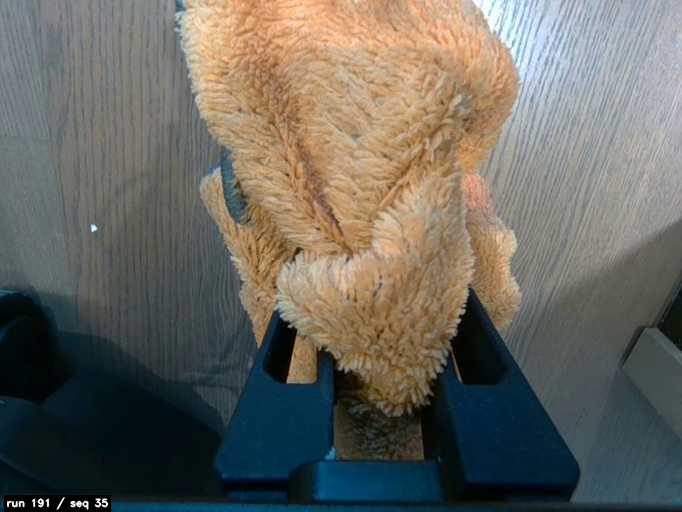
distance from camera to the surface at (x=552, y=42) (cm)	38.6
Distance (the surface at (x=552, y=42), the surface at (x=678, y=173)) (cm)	18.6
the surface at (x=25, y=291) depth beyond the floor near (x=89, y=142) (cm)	6.4
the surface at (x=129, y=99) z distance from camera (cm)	39.6
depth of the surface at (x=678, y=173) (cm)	44.0
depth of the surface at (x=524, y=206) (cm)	44.5
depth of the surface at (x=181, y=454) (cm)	44.2
